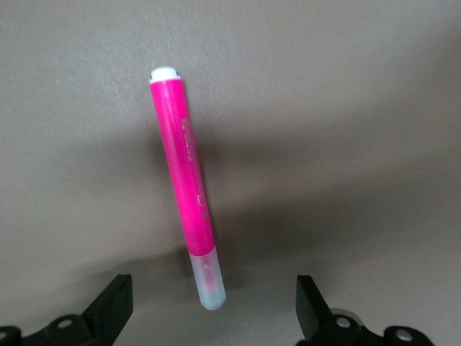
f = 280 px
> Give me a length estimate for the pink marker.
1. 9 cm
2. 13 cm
2
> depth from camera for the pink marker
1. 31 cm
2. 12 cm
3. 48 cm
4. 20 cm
2
